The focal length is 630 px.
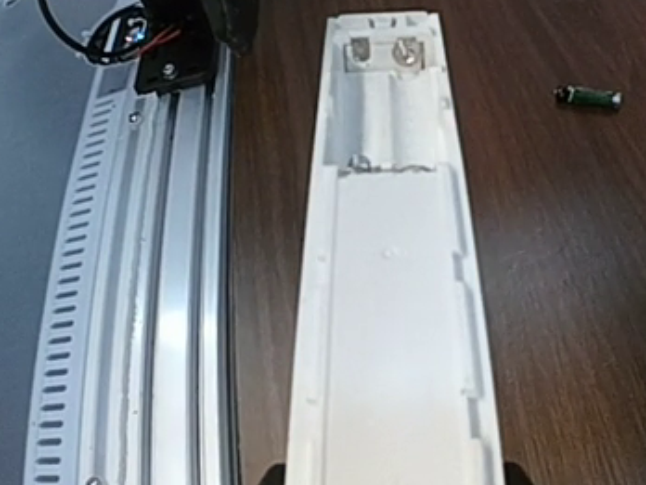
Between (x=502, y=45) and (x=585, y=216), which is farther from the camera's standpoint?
(x=502, y=45)

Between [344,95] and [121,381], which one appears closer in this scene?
[344,95]

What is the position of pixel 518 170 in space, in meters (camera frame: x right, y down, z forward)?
(0.116, -0.042, 0.361)

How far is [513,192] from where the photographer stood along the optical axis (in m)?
0.35

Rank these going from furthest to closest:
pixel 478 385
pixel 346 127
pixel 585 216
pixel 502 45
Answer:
1. pixel 502 45
2. pixel 585 216
3. pixel 346 127
4. pixel 478 385

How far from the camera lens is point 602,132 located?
0.36m

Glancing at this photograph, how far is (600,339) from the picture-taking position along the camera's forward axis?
294 mm

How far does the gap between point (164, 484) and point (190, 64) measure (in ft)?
1.03

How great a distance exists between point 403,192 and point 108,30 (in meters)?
0.53

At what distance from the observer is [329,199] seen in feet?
0.36

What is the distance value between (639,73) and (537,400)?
0.769 feet

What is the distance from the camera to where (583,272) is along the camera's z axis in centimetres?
31.6

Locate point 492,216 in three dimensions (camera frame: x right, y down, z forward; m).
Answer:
(0.096, -0.014, 0.349)

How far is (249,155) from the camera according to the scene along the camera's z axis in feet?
1.39

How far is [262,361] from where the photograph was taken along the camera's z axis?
0.34 meters

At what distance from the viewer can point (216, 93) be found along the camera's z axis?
1.533ft

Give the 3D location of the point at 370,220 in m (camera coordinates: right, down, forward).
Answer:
(0.008, -0.004, 0.107)

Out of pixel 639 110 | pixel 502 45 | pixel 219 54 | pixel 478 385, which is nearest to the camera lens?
pixel 478 385

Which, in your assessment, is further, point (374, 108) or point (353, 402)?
point (374, 108)

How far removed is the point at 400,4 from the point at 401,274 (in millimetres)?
421

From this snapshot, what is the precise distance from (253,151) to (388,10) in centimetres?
16.2

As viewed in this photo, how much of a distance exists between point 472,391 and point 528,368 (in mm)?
232

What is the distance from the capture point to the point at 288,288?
0.36 m
